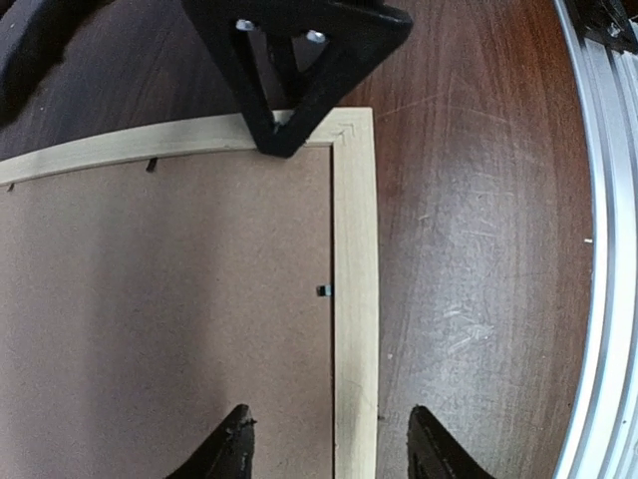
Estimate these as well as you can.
<question>Say the depth of the spot at pixel (557, 131). Answer in millimetres. No need to be exact. Answer in a sentence.</question>
<answer>The z-distance from the camera to the spot at pixel (557, 131) is 166 millimeters.</answer>
<question>How far away from the viewer does the spot at pixel (511, 83) sit? Answer in millimetres. No need to be exact. Answer in a sentence.</question>
<answer>The spot at pixel (511, 83) is at a depth of 172 millimeters.</answer>
<question>Based on this photo, what's the distance between the spot at pixel (577, 433) and the spot at pixel (365, 284)? Answer in millimetres. No need to be exact. Answer in a sentence.</question>
<answer>The real-world distance between the spot at pixel (577, 433) and the spot at pixel (365, 284) is approximately 168 millimeters.</answer>
<question>camera to the spot at pixel (94, 447) distance pls
Answer in millimetres. No need to be exact. Tell me briefly.</question>
<answer>The spot at pixel (94, 447) sits 143 millimeters from the camera.</answer>
<question>what is distance of the spot at pixel (365, 284) to the camera
Answer in millimetres. No need to be exact. Answer in a sentence.</question>
<answer>From where the picture was taken, the spot at pixel (365, 284) is about 141 millimeters away.</answer>
<question>Where along the depth axis is the spot at pixel (577, 433), counting from the camera? Answer in millimetres. No need to be exact. Answer in a sentence.</question>
<answer>The spot at pixel (577, 433) appears at a camera distance of 144 millimeters.</answer>
<question>How much distance separates the camera from the spot at pixel (103, 111)? Answer in millimetres. No need to be exact. Answer in a sentence.</question>
<answer>The distance from the camera to the spot at pixel (103, 111) is 183 millimeters.</answer>
